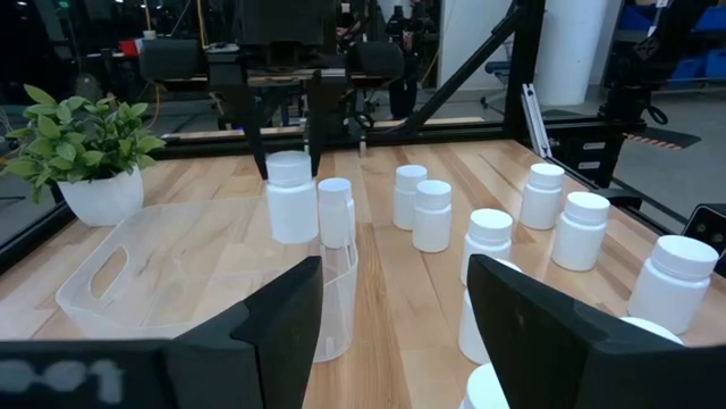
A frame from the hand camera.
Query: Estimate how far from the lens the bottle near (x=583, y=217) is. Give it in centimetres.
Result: ~33.7 cm
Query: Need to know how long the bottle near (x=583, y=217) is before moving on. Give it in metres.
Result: ~0.077 m
